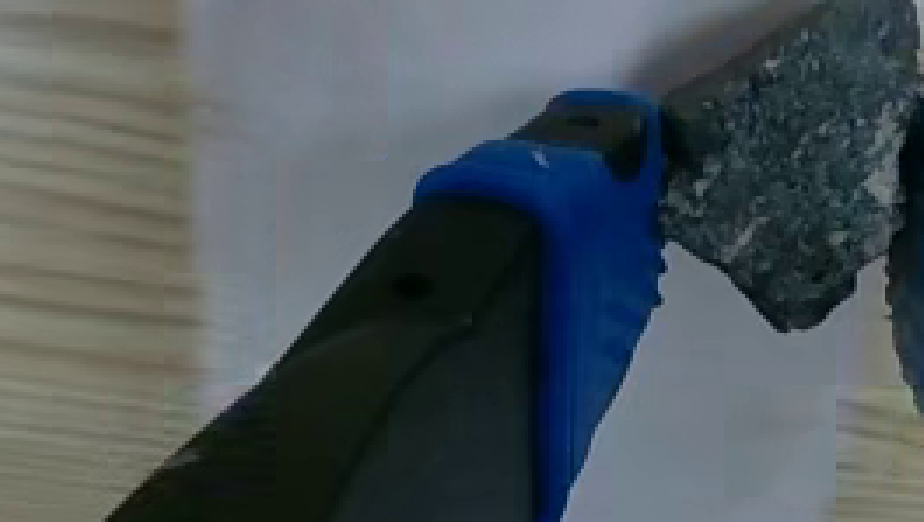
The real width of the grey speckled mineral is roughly 0.9 inches.
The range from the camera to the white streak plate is 4.7 inches.
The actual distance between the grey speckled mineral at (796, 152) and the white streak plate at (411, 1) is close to 1.5 inches.
